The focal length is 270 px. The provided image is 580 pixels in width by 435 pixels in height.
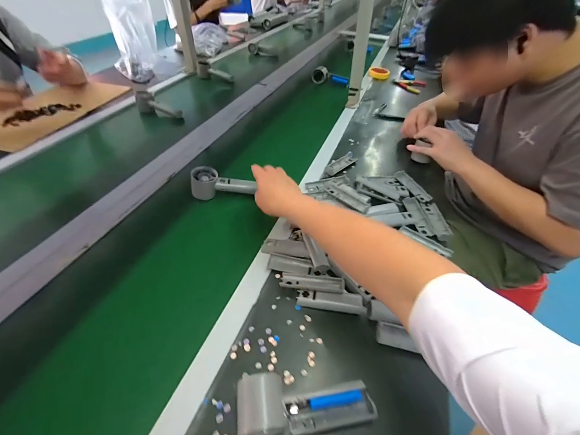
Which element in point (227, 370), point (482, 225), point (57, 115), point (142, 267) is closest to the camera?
point (227, 370)

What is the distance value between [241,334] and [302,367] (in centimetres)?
10.1

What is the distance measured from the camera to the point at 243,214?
59.4 cm

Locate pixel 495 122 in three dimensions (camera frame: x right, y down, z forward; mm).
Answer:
(599, -278, 802)

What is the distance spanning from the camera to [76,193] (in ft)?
2.976

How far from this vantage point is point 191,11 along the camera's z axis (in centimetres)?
187.0

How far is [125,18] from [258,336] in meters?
1.491

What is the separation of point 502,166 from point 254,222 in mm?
681

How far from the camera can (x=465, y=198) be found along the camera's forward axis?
0.858 metres

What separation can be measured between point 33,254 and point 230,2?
80.02 inches

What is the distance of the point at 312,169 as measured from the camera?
0.738 m

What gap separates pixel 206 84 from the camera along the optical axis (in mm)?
1309

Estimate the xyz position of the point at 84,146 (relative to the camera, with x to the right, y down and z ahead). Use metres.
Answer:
(-0.756, -0.262, 1.010)

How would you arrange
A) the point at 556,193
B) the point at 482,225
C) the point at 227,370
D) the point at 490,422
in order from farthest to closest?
the point at 482,225, the point at 556,193, the point at 227,370, the point at 490,422

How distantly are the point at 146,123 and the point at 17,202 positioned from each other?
45.0 centimetres

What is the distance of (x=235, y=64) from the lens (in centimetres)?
167.6

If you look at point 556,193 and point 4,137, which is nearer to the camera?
point 556,193

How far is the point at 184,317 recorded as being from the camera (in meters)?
0.502

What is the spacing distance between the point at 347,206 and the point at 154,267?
407 mm

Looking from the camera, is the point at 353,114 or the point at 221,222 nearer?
the point at 221,222

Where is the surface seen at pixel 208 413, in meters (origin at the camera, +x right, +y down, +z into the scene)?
(-0.101, 0.245, 0.343)

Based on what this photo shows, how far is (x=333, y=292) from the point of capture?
1.493 feet

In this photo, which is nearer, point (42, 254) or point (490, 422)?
point (490, 422)
